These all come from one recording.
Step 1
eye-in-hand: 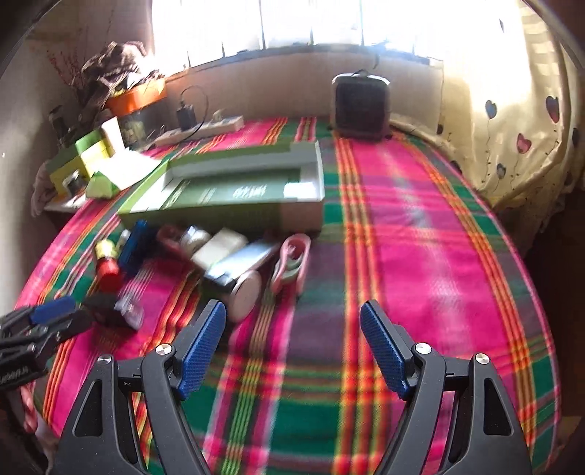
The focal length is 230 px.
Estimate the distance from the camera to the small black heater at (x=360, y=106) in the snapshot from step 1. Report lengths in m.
0.353

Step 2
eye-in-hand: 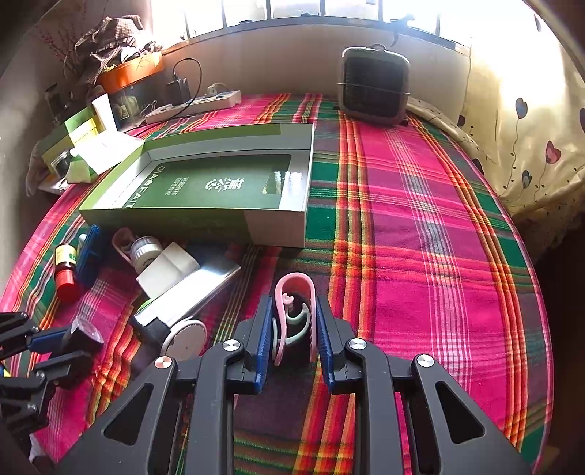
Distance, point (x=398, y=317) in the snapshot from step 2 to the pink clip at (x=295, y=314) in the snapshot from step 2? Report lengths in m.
0.064

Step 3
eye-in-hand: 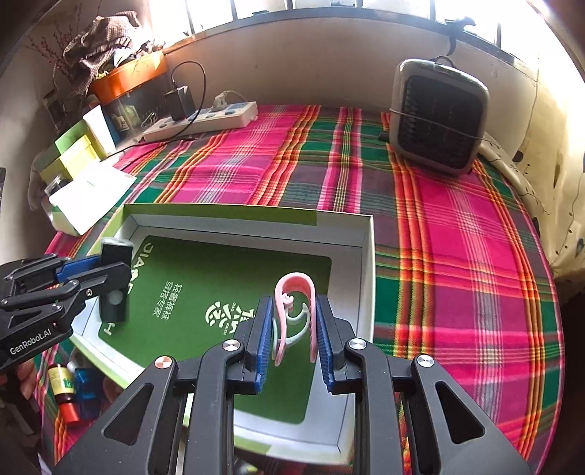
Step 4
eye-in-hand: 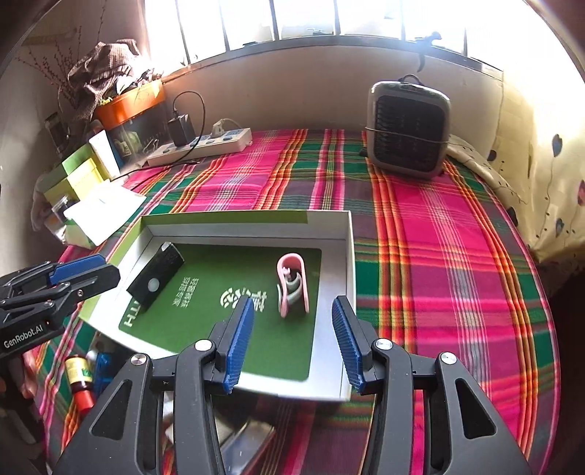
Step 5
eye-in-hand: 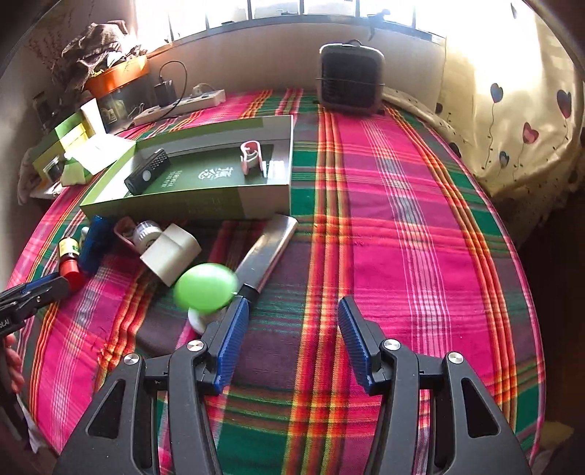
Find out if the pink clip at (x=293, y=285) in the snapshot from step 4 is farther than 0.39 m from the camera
no

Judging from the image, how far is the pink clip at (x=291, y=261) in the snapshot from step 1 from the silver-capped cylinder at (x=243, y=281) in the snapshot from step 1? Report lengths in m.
0.045

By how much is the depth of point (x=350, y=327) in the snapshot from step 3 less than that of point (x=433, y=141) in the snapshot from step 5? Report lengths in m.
0.195

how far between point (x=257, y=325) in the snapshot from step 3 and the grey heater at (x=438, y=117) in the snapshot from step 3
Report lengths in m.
0.263

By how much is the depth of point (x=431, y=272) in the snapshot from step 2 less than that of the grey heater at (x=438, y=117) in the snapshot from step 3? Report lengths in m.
0.037

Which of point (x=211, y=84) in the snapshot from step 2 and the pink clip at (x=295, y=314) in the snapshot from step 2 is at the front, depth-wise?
pink clip at (x=295, y=314) in the snapshot from step 2

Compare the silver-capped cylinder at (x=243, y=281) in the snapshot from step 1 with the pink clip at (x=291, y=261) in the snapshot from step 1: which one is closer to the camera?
silver-capped cylinder

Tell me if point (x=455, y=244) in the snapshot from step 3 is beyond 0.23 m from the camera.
no

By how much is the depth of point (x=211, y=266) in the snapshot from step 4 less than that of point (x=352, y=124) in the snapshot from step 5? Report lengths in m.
0.104

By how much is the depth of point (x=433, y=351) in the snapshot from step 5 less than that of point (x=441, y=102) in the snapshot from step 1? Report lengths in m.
0.286

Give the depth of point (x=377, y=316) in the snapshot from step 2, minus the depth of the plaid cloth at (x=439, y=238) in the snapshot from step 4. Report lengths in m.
-0.079

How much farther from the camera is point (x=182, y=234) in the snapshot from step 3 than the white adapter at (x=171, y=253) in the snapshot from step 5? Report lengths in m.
0.052

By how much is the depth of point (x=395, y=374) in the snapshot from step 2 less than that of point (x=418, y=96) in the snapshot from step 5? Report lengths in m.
0.351

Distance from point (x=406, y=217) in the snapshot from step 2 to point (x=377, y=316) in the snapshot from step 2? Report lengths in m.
0.097

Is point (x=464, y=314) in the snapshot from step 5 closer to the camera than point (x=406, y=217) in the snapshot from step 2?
yes

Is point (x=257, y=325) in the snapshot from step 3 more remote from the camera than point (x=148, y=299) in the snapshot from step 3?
no

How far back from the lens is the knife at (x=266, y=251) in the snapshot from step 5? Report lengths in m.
0.150

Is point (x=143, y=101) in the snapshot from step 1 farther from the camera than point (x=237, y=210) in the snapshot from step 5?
yes

